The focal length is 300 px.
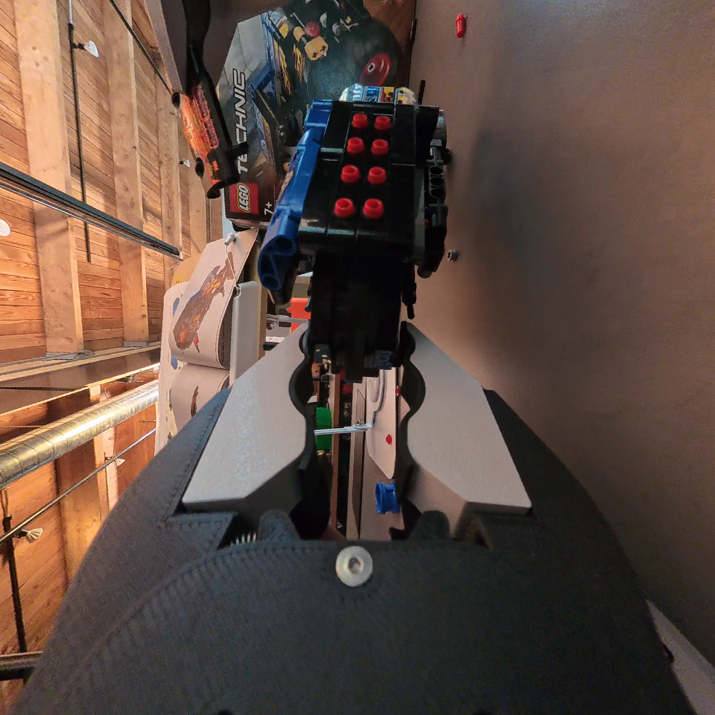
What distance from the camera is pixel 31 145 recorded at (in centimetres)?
271.1

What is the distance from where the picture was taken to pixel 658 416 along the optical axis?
0.262 ft

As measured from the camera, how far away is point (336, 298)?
0.100 m

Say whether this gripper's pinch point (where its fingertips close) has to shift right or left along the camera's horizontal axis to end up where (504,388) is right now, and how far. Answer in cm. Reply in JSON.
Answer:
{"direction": "right", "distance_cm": 7.1}

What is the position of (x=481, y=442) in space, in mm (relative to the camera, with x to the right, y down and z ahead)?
(31, 21, 75)

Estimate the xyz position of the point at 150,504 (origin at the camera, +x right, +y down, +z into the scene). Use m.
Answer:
(-0.043, 0.030, 0.062)

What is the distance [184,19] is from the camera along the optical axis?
129 mm

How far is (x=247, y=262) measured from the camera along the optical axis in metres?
0.354

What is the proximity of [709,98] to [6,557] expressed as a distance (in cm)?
446.3

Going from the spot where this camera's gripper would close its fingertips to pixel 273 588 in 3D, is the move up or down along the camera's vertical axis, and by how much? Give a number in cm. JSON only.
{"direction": "down", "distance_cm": 5.1}

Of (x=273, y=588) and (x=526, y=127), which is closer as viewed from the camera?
(x=273, y=588)

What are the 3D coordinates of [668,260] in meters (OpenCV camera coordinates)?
(0.082, -0.026, 0.079)

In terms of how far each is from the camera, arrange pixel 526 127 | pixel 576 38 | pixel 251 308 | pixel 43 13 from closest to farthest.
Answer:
pixel 576 38, pixel 526 127, pixel 251 308, pixel 43 13

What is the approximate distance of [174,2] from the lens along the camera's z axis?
0.405 feet

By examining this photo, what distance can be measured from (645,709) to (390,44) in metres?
0.443

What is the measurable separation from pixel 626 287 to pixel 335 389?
1733mm

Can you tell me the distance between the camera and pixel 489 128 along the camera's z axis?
0.163 m

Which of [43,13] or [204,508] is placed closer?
[204,508]

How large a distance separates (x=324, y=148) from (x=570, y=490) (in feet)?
0.382

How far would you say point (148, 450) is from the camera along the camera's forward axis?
4203mm

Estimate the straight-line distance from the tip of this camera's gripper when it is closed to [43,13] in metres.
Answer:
4.755

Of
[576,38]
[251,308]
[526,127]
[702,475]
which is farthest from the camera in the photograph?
[251,308]

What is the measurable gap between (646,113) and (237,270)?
1.109ft

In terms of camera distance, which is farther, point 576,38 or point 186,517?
point 576,38

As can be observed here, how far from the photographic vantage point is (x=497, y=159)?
15.5 cm

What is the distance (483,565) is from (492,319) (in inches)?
5.06

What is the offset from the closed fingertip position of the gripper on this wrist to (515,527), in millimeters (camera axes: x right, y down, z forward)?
(31, 48, -94)
